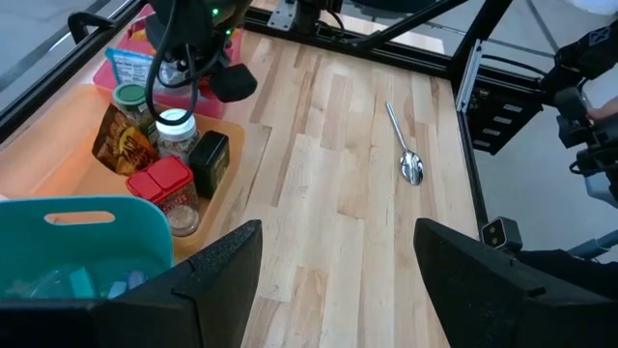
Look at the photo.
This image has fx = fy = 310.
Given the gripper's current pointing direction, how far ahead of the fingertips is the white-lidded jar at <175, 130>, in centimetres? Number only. 27.3
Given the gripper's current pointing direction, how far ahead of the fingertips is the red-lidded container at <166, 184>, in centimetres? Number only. 23.7
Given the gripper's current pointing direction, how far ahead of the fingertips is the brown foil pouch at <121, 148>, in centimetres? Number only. 26.7
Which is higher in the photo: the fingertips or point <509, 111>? point <509, 111>
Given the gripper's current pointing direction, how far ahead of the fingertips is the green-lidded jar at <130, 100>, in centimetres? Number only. 30.2
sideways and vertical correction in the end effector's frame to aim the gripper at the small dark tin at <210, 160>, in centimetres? 13.7 left, 5.8 down
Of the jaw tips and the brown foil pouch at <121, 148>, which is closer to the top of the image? the brown foil pouch at <121, 148>
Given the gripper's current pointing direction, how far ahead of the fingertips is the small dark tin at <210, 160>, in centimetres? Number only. 27.3
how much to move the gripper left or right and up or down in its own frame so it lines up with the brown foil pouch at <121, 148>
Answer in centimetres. 24.1 left, 4.0 down
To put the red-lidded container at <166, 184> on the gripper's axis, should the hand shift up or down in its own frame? down
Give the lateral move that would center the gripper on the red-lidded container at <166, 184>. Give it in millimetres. 178 left
